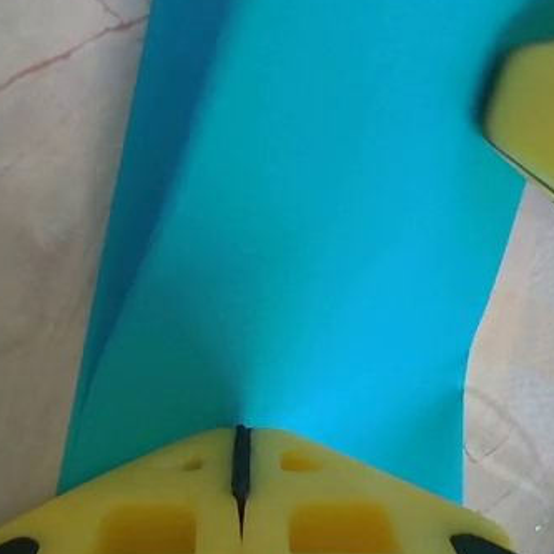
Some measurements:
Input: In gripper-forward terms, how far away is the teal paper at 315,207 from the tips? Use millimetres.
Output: 14mm
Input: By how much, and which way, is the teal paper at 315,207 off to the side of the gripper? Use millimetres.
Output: Right: 10mm
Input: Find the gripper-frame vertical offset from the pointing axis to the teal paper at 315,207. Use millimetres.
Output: Up: 34mm
